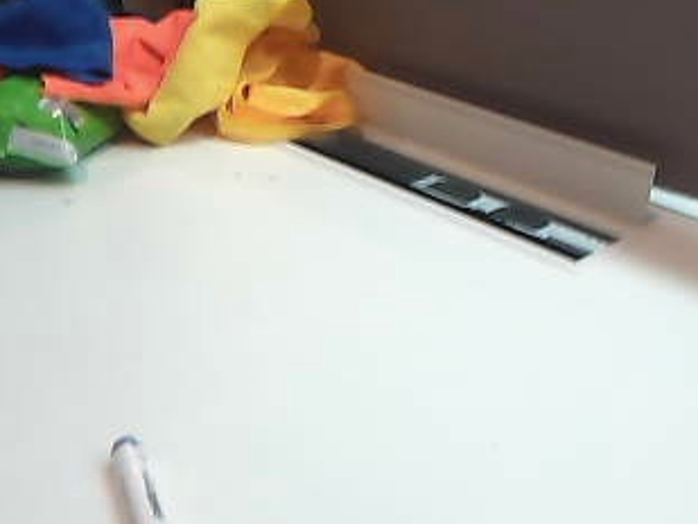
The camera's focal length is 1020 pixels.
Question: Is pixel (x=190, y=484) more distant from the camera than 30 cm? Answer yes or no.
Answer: yes

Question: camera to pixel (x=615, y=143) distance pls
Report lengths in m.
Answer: That's 0.846 m.

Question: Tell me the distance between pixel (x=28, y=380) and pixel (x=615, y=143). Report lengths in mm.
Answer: 487 mm

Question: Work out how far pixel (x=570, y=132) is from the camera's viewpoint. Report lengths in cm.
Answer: It's about 87.7 cm away.

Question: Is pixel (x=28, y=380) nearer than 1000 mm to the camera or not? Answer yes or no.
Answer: yes

